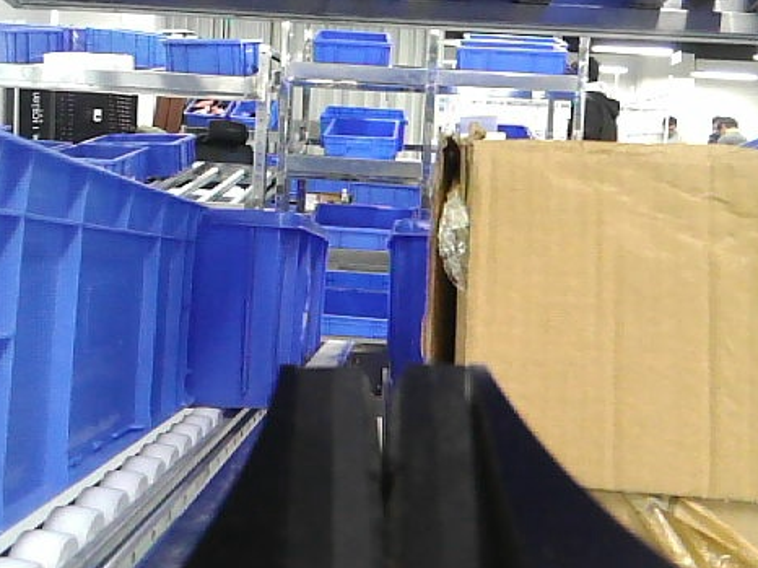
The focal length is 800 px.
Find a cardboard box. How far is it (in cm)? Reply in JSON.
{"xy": [675, 313], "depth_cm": 36.4}
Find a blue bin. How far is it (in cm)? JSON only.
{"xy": [26, 362], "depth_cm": 35.9}
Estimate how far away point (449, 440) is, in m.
0.094
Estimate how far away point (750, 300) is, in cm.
36.2
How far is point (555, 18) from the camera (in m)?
1.084
